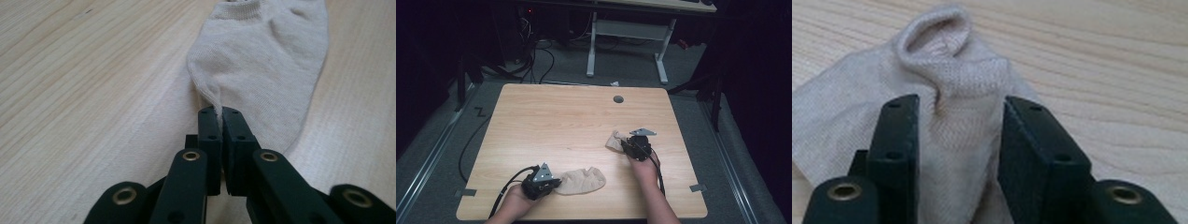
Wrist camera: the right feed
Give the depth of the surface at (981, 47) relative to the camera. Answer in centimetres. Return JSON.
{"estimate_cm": 16.1}

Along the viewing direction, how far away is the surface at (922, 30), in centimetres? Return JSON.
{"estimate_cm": 14.9}

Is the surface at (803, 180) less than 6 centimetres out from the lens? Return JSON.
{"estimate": false}

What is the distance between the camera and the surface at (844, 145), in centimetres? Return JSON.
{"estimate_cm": 11.2}

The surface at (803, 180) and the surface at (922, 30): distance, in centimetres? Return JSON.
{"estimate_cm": 6.8}

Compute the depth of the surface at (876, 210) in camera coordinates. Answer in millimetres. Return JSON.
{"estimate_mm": 63}

